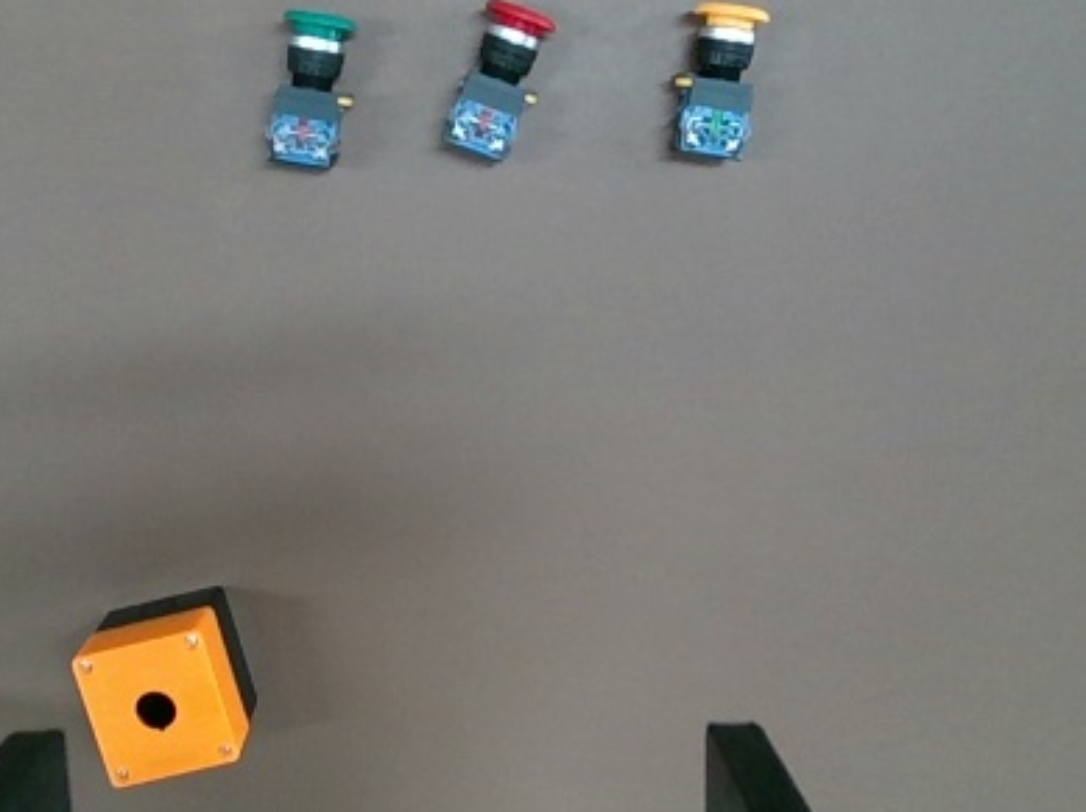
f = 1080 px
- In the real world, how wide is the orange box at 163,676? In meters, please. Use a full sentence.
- A gripper closing on the orange box at 163,676 needs an opening of about 0.085 m.
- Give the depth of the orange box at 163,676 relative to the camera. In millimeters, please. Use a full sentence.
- The z-distance from the camera to the orange box at 163,676 is 575 mm.
